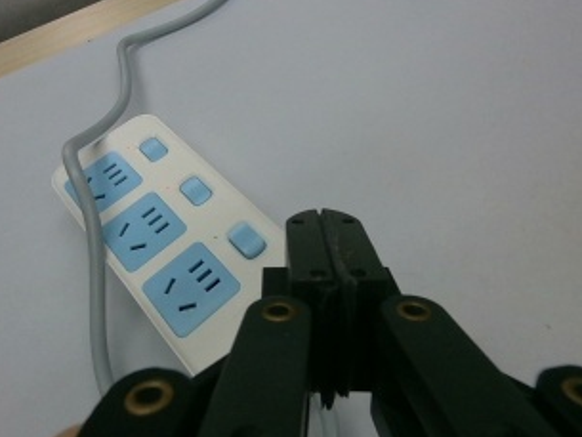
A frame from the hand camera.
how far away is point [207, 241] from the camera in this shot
195 mm
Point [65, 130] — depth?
289 mm
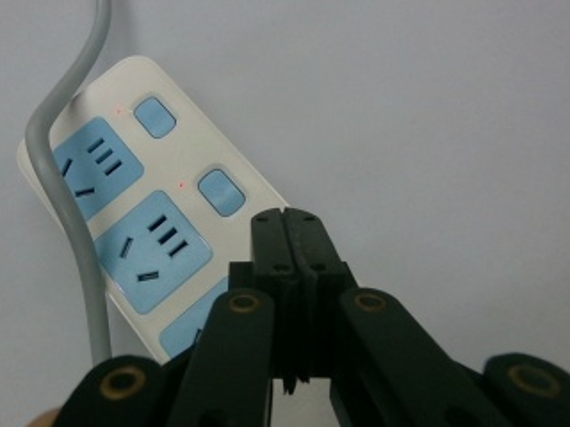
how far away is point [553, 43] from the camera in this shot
189 mm
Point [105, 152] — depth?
145 mm
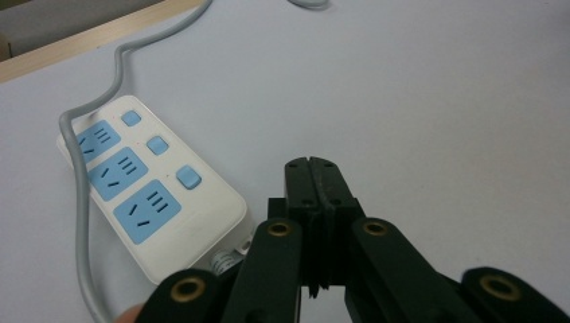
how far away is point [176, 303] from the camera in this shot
54 mm
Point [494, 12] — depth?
351 mm
